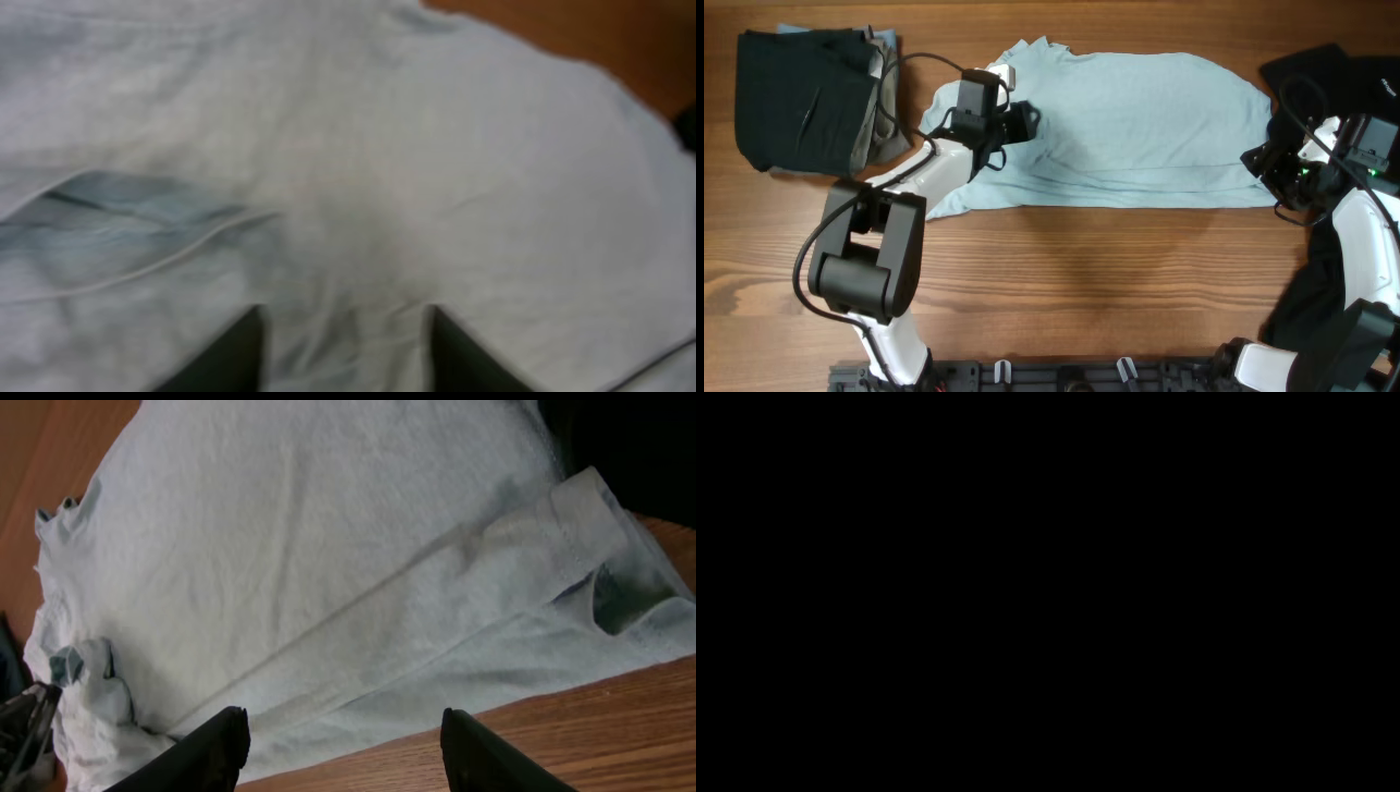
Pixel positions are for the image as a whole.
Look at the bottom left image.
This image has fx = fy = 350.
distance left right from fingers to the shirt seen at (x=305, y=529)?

left by 2.7 cm

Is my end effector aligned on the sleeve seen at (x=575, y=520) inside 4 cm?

no

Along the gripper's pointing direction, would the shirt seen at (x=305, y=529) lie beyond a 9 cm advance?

yes

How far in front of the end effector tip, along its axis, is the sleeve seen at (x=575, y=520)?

approx. 5.2 cm

